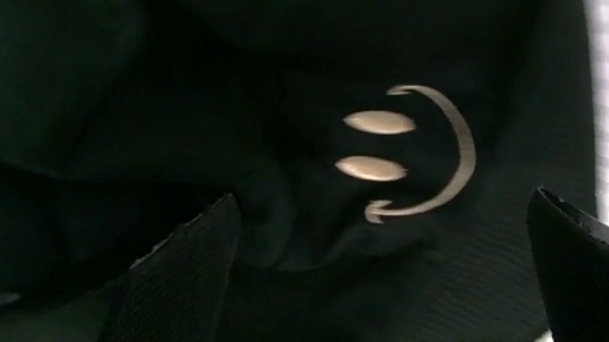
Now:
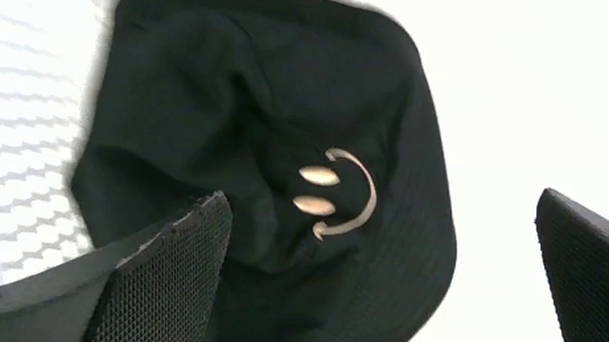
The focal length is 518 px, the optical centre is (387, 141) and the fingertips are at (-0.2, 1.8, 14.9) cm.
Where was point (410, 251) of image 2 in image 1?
[523, 243]
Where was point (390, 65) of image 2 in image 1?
out of view
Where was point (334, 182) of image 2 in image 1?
[407, 131]
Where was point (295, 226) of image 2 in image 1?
[338, 202]
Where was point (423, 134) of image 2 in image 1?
[564, 58]
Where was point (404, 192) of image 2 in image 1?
[522, 152]
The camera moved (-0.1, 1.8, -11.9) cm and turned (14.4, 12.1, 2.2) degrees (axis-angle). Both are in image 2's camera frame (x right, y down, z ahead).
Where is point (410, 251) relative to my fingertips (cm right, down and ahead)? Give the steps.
In image 1: (523, 243)
Lens distortion: small
Corrected for the turn = (523, 243) rotated by (-14.4, -12.1, -2.2) degrees = (423, 379)
Disparity in y = 379 - 251 = 128 px
Pixels from centre = 379 - 141 = 238 px
Depth = (focal length · move down - pixels from centre · move ahead) / disparity = (518 · 1.8 - 238 · (-11.9)) / 128 = (932.4 - (-2832.2)) / 128 = 3764.6 / 128 = 29.4 cm
Right of the camera = (x - centre x) · depth / focal length = (410 - 387) · 29.4 / 518 = 1.3 cm
Down from the camera = (y - centre y) · depth / focal length = (251 - 141) · 29.4 / 518 = 6.2 cm
Offset = (right, down, depth) - fingertips = (1.3, 6.2, 29.4) - (-0.2, 1.8, 14.9) = (1.5, 4.4, 14.5) cm
Between the fingers? no
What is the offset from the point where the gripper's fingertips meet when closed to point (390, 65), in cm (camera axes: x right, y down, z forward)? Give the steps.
In image 1: out of view, so can't triangulate
Estimated depth ≈ 26.2 cm
Right of the camera = (x - centre x) · depth / focal length = (390 - 387) · 26.2 / 518 = 0.2 cm
Down from the camera = (y - centre y) · depth / focal length = (65 - 141) · 26.2 / 518 = -3.8 cm
Offset = (right, down, depth) - fingertips = (0.2, -3.8, 26.2) - (-0.2, 1.8, 14.9) = (0.4, -5.6, 11.3) cm
Between the fingers? no
